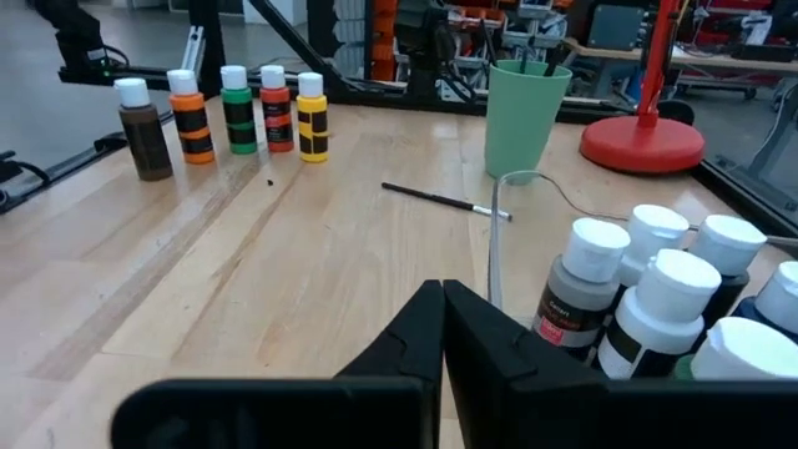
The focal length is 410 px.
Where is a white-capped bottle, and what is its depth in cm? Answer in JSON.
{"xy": [655, 329], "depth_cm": 18.4}
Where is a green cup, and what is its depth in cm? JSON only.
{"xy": [525, 94], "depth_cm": 41.7}
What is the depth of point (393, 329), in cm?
7.5
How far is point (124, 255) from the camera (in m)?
0.327
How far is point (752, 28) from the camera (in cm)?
209.8
